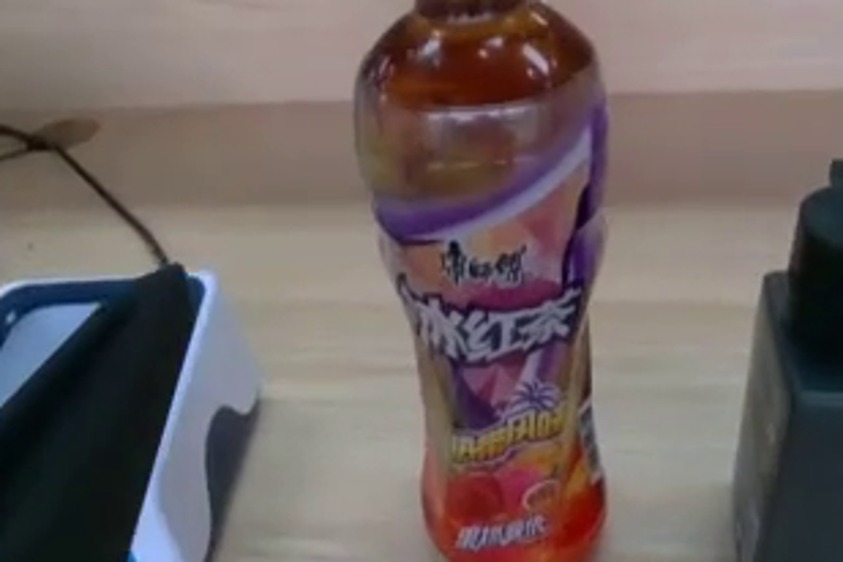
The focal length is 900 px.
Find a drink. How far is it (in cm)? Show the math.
Pixel: (489, 246)
Opposite edges: (377, 231), (604, 231)
Apparent size = 604 − 377 = 227 px
Physical size ≈ 5.7 cm
Distance = focal length × physical size ÷ apparent size = 900 × 5.7 ÷ 227 = 22.6 cm
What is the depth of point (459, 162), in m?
0.197
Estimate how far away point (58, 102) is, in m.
0.661
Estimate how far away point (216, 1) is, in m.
0.600
